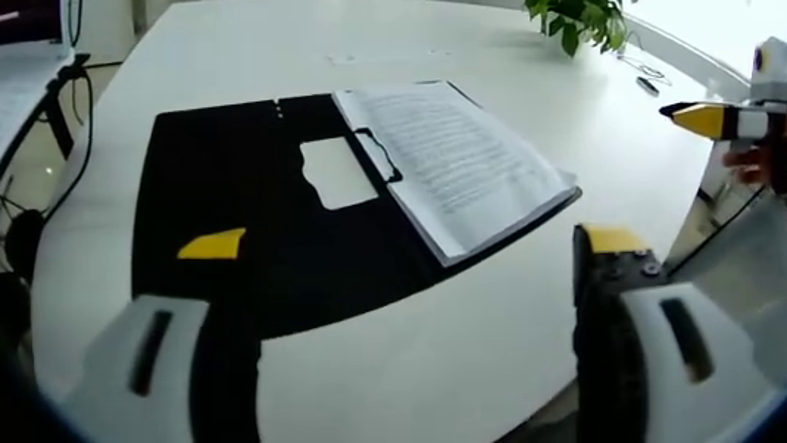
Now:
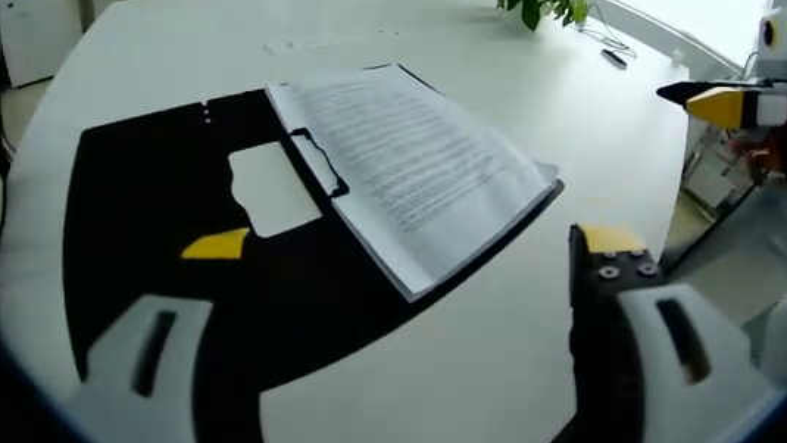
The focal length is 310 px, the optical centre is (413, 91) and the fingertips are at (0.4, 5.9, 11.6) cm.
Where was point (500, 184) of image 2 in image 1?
[526, 184]
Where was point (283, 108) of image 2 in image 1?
[348, 110]
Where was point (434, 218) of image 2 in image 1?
[470, 205]
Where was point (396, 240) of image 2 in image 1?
[438, 219]
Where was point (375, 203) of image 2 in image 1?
[423, 190]
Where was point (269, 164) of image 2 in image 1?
[335, 153]
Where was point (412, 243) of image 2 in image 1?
[450, 222]
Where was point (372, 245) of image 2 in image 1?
[419, 220]
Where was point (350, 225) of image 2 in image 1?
[402, 205]
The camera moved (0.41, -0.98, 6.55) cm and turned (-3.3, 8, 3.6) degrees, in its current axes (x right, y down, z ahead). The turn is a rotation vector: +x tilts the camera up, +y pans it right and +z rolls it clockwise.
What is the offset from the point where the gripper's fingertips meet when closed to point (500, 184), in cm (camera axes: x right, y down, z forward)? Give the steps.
In image 1: (526, 184)
Lens distortion: too large to triangulate
Depth by eye: about 28.6 cm
Right of the camera: about 8.5 cm
Down from the camera: about 9.1 cm
Offset = (right, down, depth) - fingertips = (8.5, 9.1, 28.6) - (0.4, 5.9, 11.6) = (8.1, 3.2, 17.0) cm
Is that point where the fingertips would close? no
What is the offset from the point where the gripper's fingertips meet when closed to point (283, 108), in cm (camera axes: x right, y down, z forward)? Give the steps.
In image 1: (348, 110)
Lens distortion: too large to triangulate
Depth by eye: about 33.0 cm
Right of the camera: about -14.8 cm
Down from the camera: about 1.9 cm
Offset = (right, down, depth) - fingertips = (-14.8, 1.9, 33.0) - (0.4, 5.9, 11.6) = (-15.2, -4.0, 21.4) cm
Is that point where the fingertips would close? no
